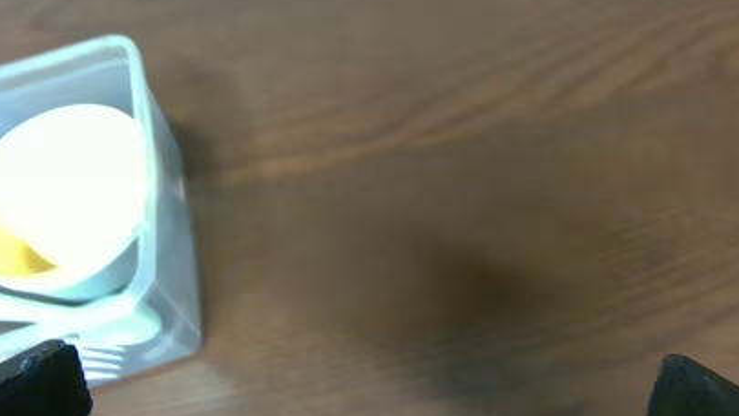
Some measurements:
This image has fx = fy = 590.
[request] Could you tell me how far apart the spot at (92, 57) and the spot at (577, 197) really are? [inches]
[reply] 12.0
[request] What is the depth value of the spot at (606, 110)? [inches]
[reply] 15.5
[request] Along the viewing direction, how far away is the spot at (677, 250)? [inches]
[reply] 13.3
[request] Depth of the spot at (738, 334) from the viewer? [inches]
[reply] 12.2
